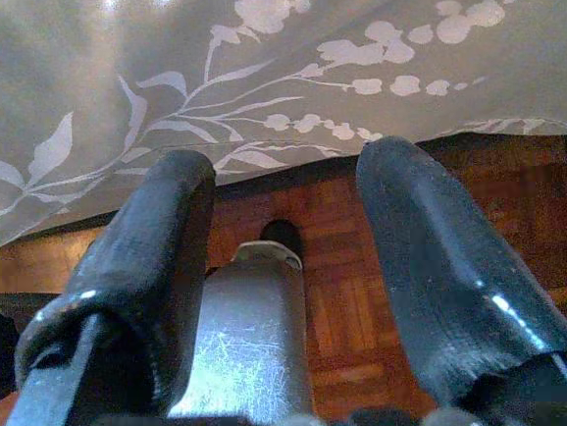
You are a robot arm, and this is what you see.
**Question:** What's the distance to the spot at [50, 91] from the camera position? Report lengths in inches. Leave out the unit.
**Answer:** 6.0

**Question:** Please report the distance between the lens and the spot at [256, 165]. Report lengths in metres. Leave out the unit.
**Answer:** 0.254

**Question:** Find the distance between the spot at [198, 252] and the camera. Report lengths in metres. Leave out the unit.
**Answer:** 0.076

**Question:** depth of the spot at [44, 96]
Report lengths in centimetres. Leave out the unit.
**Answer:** 15.4

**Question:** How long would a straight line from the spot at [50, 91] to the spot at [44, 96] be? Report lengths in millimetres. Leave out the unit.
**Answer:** 4

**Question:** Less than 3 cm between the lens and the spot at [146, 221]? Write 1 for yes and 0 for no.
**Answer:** 0

